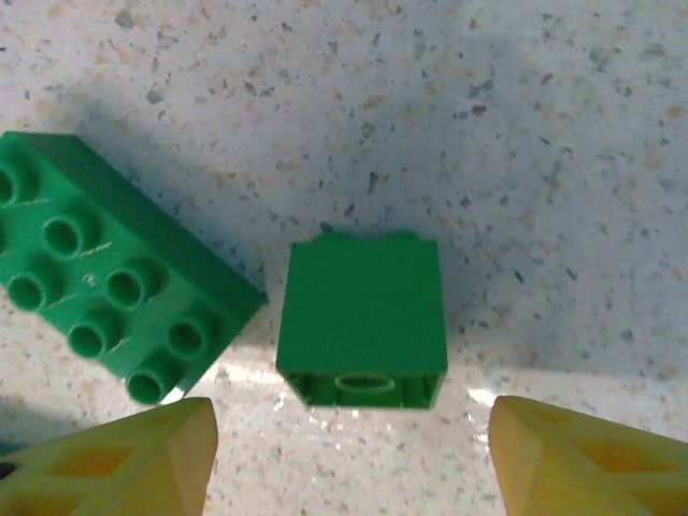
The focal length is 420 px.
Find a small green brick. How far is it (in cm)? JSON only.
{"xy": [362, 320], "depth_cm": 8.1}
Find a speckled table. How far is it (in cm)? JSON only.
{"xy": [559, 129], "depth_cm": 9.1}
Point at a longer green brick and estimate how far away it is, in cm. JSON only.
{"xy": [108, 277], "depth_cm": 8.8}
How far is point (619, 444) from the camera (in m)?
0.07
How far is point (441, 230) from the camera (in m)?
0.10
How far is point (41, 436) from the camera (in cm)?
12.8
